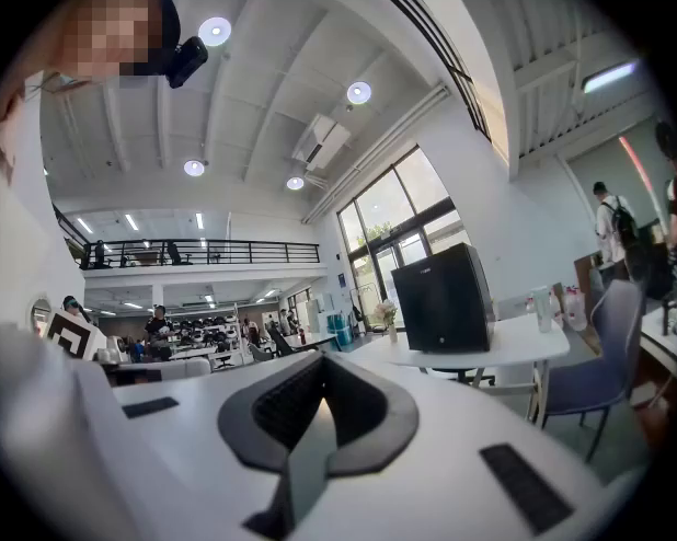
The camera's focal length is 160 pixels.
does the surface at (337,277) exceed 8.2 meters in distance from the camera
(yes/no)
No

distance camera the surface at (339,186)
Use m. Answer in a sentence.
It's about 5.02 meters away.

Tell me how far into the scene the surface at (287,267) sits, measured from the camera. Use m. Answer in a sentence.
Its depth is about 5.16 meters.

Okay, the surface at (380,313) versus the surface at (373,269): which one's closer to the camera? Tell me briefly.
Going with the surface at (380,313).

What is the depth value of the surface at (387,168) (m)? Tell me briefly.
Looks like 4.29 meters.

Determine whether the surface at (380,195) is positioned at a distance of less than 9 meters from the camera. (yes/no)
Yes

